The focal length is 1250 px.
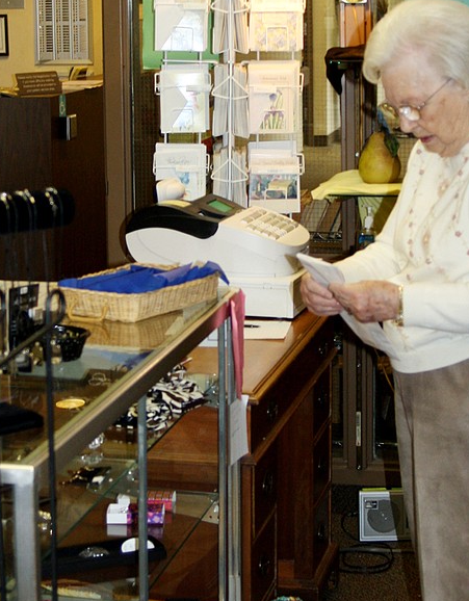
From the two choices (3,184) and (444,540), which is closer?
(444,540)

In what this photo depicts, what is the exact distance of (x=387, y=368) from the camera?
13.4ft

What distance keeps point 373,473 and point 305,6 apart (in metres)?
1.56

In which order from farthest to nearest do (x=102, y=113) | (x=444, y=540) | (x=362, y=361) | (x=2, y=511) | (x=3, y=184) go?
1. (x=102, y=113)
2. (x=3, y=184)
3. (x=362, y=361)
4. (x=444, y=540)
5. (x=2, y=511)

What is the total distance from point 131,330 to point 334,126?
2149mm

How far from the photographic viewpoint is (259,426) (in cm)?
263

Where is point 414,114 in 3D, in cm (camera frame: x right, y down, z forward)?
(33, -35, 232)

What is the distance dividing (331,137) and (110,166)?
2.41 ft

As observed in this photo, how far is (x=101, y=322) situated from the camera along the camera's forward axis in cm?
212

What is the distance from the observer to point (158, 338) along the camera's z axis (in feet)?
6.53

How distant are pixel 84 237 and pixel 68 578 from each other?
4042mm

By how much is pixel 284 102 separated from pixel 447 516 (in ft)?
6.09

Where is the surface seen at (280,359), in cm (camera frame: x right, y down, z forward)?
(10, 13, 284)

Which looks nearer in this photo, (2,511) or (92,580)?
(2,511)

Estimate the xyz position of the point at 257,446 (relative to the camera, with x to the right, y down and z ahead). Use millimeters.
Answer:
(47, 304, 2606)

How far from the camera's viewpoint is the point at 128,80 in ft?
13.5

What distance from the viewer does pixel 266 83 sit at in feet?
12.8

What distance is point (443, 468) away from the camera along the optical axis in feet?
7.74

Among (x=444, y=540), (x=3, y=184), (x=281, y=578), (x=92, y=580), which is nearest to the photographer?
(x=92, y=580)

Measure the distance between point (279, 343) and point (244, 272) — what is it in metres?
0.27

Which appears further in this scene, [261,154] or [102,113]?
[102,113]

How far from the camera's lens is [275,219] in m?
3.27

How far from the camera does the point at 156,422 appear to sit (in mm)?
2183
